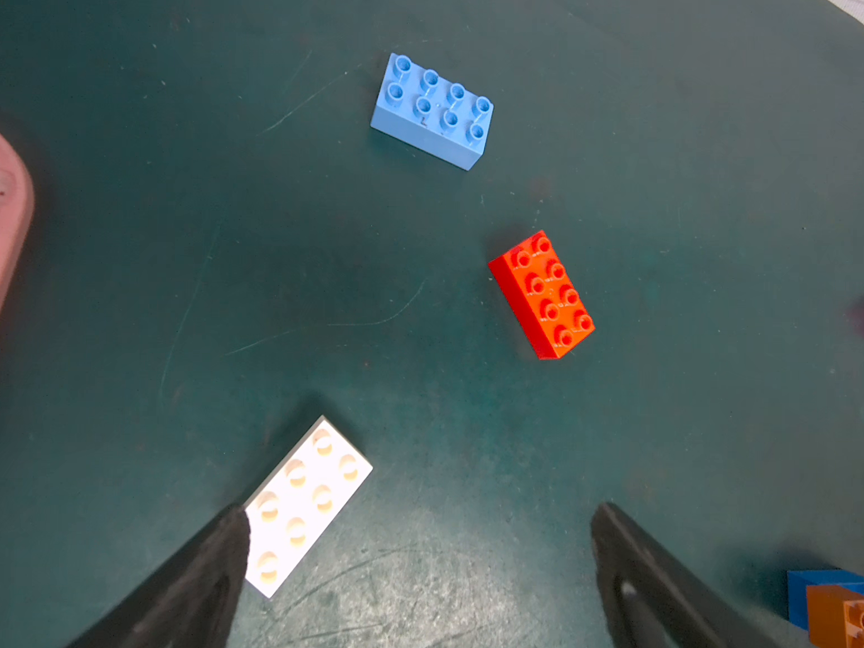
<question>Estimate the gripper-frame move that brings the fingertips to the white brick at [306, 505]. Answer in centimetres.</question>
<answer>4.9 cm to the left / 5.0 cm down / 4.8 cm forward.</answer>
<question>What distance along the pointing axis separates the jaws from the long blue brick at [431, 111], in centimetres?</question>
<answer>16.3 cm.</answer>
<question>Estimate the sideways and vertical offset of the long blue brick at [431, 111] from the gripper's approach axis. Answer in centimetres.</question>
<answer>0.6 cm to the right / 9.2 cm up.</answer>
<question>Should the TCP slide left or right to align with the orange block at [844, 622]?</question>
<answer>Right.</answer>
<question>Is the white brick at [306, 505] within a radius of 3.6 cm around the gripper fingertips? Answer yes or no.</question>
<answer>No.</answer>
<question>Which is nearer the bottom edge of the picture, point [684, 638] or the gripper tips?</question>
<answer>Point [684, 638].</answer>
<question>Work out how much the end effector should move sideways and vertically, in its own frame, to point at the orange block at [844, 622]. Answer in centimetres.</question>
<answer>25.1 cm to the right / 16.0 cm down.</answer>
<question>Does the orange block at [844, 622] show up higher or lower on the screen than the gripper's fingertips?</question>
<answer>Lower.</answer>
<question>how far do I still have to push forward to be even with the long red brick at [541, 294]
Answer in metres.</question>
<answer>0.129 m.</answer>
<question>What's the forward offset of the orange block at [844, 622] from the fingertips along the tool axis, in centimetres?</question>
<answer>6.0 cm.</answer>
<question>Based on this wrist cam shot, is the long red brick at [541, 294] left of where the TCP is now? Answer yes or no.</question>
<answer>No.</answer>
